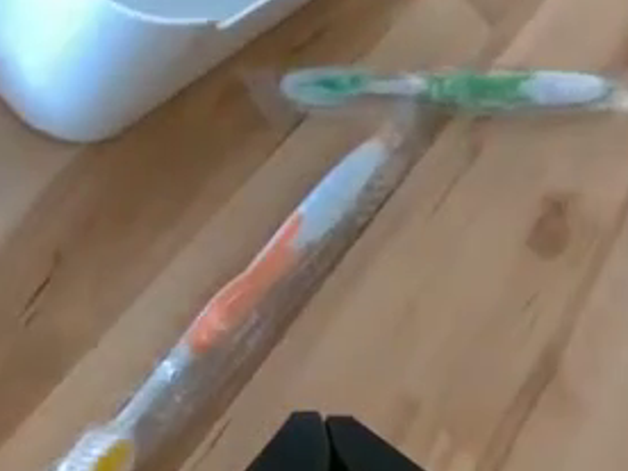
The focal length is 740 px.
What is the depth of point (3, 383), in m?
0.21
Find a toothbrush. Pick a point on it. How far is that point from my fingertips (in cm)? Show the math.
Where the fingertips would meet: pixel (316, 455), depth ≈ 11.0 cm
Toothbrush: pixel (358, 185), depth ≈ 28.3 cm
Ahead = object depth - fingertip depth = 28.3 - 11.0 = 17.3 cm
Right of the fingertips ≈ 3.2 cm
Down from the fingertips ≈ -7.3 cm
Distance = sqrt(ahead^2 + right^2 + down^2) = sqrt(17.3^2 + 3.2^2 + (-7.3)^2) = 19.0 cm
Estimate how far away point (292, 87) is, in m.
0.28
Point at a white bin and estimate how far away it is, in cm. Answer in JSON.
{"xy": [85, 55], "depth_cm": 18.3}
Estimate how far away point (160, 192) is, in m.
0.24
